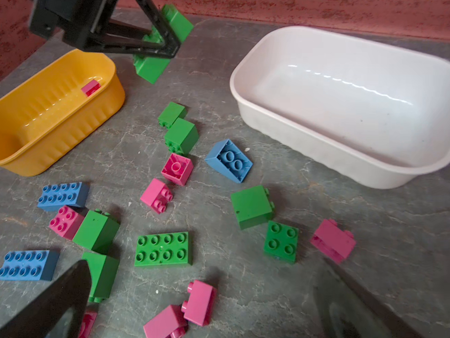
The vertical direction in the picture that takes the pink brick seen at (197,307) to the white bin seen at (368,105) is up.
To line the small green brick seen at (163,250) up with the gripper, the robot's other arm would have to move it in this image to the right.
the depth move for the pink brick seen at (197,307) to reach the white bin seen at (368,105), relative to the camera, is farther
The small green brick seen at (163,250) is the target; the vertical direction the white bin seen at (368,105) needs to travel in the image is down.
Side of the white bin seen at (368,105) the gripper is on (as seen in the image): left
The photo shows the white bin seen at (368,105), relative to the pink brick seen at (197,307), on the right.
